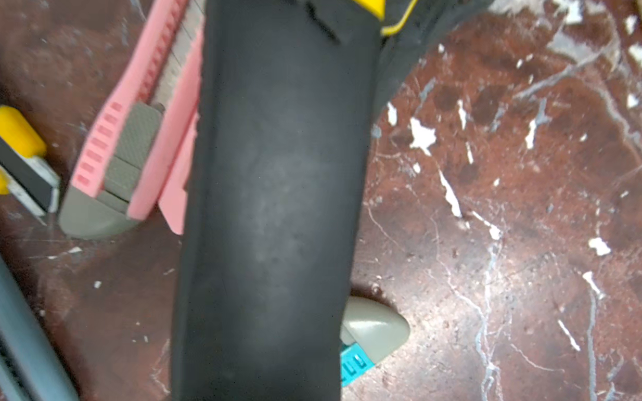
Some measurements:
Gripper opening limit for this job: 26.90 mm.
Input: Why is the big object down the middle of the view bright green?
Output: It's black, not green.
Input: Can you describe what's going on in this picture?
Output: Several cutter-like tools in different colours lie on a shiny reddish-brown surface with white and grey veins. A long black object fills the middle of the view and partly hides some of them. A bright patch of reflected light shows on the surface at the lower right.
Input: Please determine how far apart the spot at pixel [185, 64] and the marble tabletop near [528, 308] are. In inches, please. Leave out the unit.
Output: 6.5
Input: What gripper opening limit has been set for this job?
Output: The gripper opening limit is set to 26.90 mm.
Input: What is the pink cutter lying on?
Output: The pink cutter is lying on a reddish-brown, marble-patterned surface.
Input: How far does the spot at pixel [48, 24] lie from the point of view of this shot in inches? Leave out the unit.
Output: 5.4
